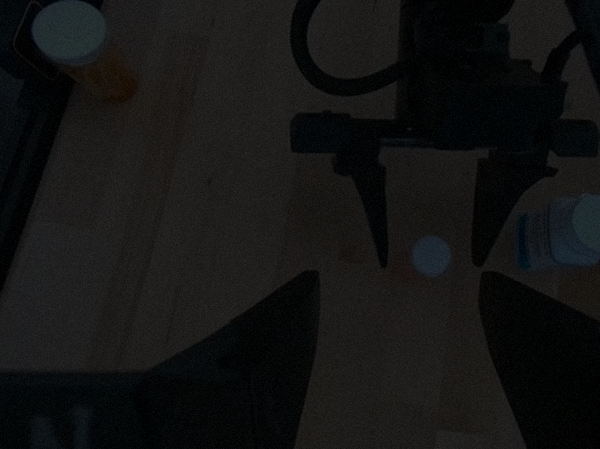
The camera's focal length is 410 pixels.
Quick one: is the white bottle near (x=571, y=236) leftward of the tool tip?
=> No.
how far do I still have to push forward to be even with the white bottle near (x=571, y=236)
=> 6.1 in.
